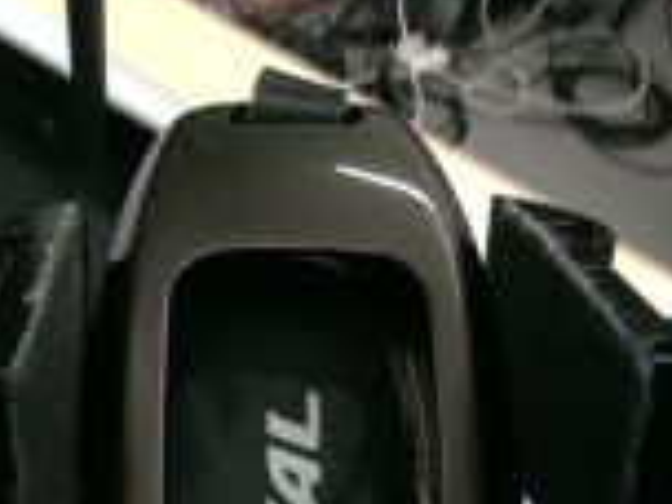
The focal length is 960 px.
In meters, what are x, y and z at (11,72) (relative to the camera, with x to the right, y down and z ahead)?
(-0.122, -0.067, 0.352)

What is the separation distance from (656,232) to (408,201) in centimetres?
128.6

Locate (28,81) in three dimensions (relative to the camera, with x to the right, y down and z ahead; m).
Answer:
(-0.115, -0.063, 0.350)

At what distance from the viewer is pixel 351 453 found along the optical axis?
0.325ft

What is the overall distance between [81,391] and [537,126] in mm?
1385

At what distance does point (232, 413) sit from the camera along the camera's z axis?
9.9 cm

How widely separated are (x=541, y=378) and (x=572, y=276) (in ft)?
0.038

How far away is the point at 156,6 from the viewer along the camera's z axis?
0.463 meters

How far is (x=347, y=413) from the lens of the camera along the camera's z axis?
0.331ft

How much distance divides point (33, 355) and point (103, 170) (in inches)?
10.56

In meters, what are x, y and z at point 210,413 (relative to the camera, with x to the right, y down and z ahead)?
(-0.013, 0.017, 0.099)

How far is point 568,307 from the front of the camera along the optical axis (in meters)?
0.096

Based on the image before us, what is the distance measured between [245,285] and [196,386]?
1.3 centimetres

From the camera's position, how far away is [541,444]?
3.95 inches

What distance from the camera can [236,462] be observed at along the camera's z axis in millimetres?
97

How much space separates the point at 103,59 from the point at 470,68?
126.2cm

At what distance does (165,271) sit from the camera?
101 mm

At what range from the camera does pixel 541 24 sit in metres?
1.595
